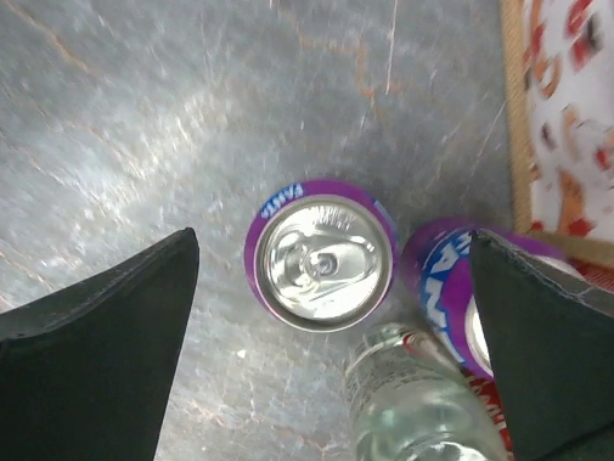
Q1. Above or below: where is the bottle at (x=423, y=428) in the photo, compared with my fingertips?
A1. In the photo, the bottle at (x=423, y=428) is below the fingertips.

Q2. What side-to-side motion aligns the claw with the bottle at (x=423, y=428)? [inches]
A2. 1.4in to the right, more or less.

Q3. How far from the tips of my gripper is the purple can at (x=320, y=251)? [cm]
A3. 4.2cm.

